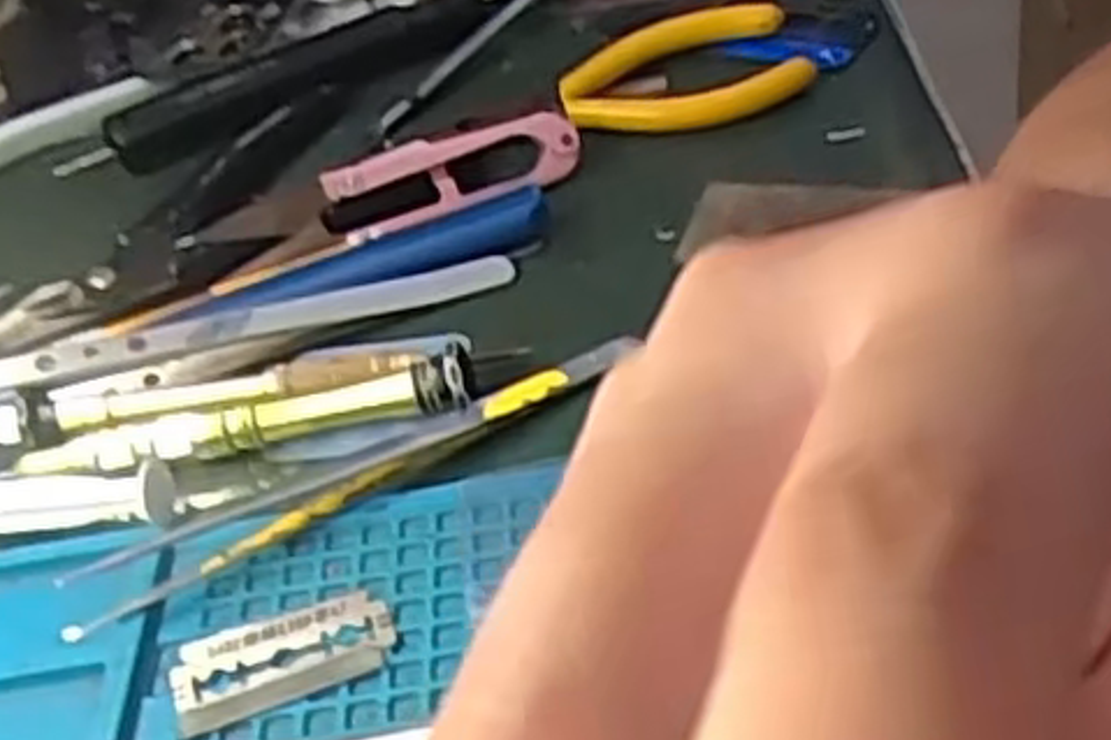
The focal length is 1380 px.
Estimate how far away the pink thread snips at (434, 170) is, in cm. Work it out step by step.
Opposite edges: (318, 216), (581, 141)
Real span across the view ≈ 7.3 cm
Span in the image = √((581 − 318)² + (216 − 141)²) = 273 px
Depth = focal length × real span / span in the image = 1380 × 7.3 / 273 = 36.9 cm
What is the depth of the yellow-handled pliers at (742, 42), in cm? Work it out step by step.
Opposite edges: (559, 105), (870, 28)
Real span across the view ≈ 9.6 cm
Span in the image = √((870 − 559)² + (105 − 28)²) = 320 px
Depth = focal length × real span / span in the image = 1380 × 9.6 / 320 = 41.4 cm
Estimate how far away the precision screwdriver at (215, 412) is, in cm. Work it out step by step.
Opposite edges: (19, 460), (472, 364)
Real span across the view ≈ 10.4 cm
Span in the image = √((472 − 19)² + (460 − 364)²) = 463 px
Depth = focal length × real span / span in the image = 1380 × 10.4 / 463 = 31.0 cm
